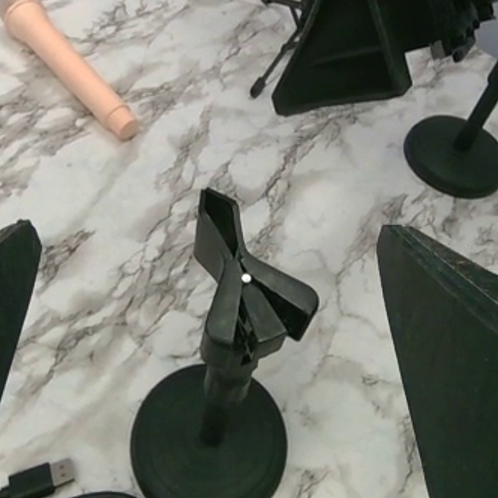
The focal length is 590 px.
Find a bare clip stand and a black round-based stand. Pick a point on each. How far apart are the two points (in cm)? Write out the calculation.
Bare clip stand: pixel (207, 449), depth ≈ 39.6 cm
Black round-based stand: pixel (191, 479), depth ≈ 38.4 cm
Difference in the image plane ≈ 1.8 cm
Depth difference = 39.6 - 38.4 = 1.2 cm
Straight-line distance = √(difference in the image plane² + depth difference²) = √(1.8² + 1.2²) = 2.2 cm
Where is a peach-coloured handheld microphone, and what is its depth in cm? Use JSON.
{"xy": [24, 17], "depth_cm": 63.8}
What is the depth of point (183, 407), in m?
0.414
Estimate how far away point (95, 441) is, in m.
0.407
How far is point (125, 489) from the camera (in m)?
0.390
